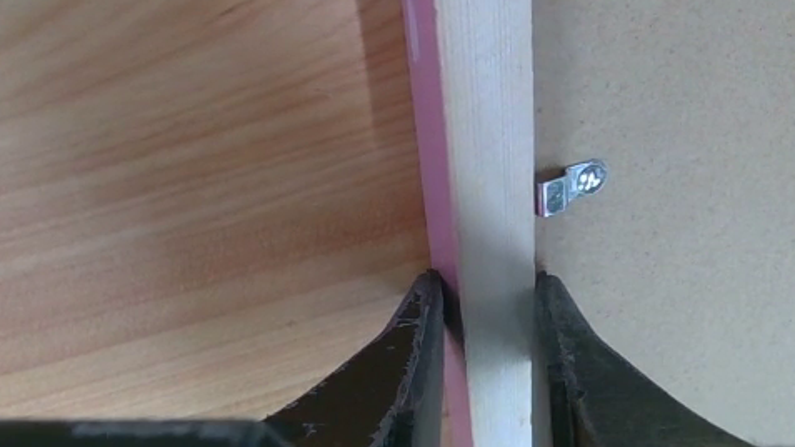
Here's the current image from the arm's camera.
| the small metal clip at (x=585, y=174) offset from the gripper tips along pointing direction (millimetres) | 17 |
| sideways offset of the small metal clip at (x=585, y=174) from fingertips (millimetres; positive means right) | 19 |
